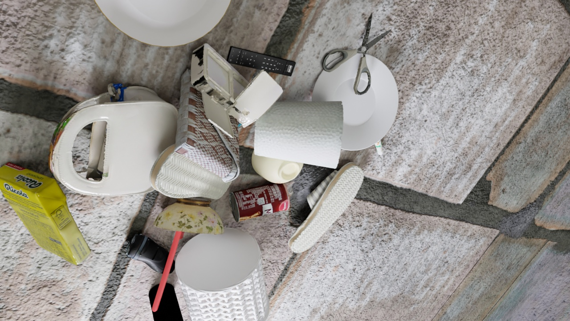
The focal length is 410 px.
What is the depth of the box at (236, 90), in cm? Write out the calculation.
Edges: (193, 51), (259, 117)
True size parallel to the image plane ≈ 15.7 cm
Apparent size = √((259 - 193)² + (117 - 51)²) = 93 px
Depth = focal length · true size / apparent size = 410 · 15.7 / 93 = 69.2 cm
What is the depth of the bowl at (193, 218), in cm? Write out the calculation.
Edges: (153, 223), (223, 226)
True size parallel to the image plane ≈ 14.3 cm
Apparent size = √((223 - 153)² + (226 - 223)²) = 70 px
Depth = focal length · true size / apparent size = 410 · 14.3 / 70 = 83.8 cm
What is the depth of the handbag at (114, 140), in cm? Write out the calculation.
Edges: (52, 139), (175, 139)
True size parallel to the image plane ≈ 20.7 cm
Apparent size = 175 - 52 = 123 px
Depth = focal length · true size / apparent size = 410 · 20.7 / 123 = 69.0 cm
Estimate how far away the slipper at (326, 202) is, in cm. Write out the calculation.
Edges: (360, 167), (288, 245)
True size parallel to the image plane ≈ 26.7 cm
Apparent size = √((360 - 288)² + (245 - 167)²) = 106 px
Depth = focal length · true size / apparent size = 410 · 26.7 / 106 = 103.3 cm
